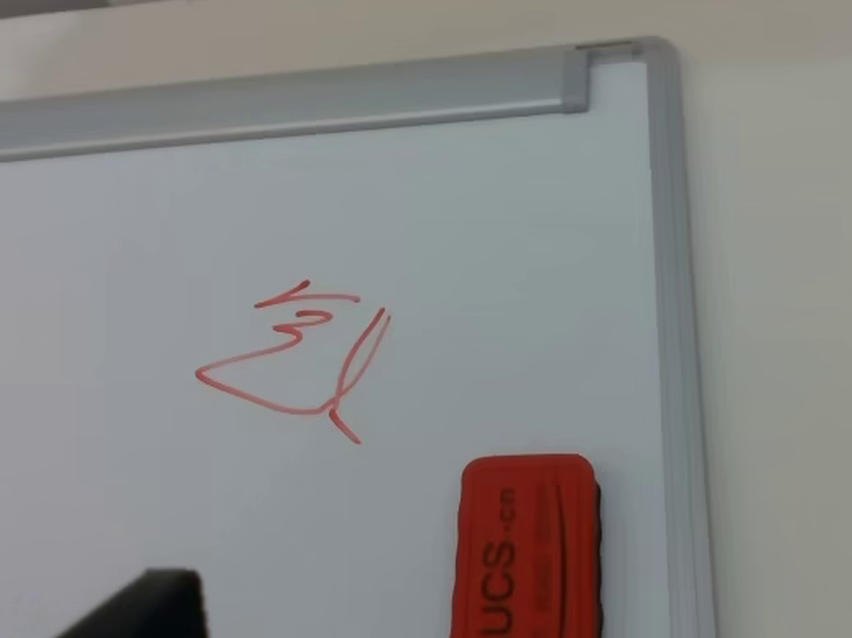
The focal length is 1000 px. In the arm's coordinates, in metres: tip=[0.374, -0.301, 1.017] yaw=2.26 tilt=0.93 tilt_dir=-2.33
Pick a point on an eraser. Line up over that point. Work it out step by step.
Eraser: at (522, 591)
Spot straight below the gripper: below the picture
Gap right in the picture ≈ -0.039 m
Gap up in the picture ≈ 0.084 m
Picture right, in the arm's axes = (cos(yaw), sin(yaw)) = (cos(2.26), sin(2.26)) = (-0.636, 0.772)
Picture up, in the arm's axes = (-sin(yaw), cos(yaw)) = (-0.772, -0.636)
Move = gap right · picture right + gap up · picture up = -0.039 · (-0.636, 0.772) + 0.084 · (-0.772, -0.636) = (-0.040, -0.084) m
Target = tip + move = (0.374, -0.301) + (-0.040, -0.084) = (0.334, -0.385) m
Length of the move = √((-0.040)² + (-0.084)²) = 0.093 m
Lined up before the move (within 0.02 m)? 0.093 ≥ 0.02, so no
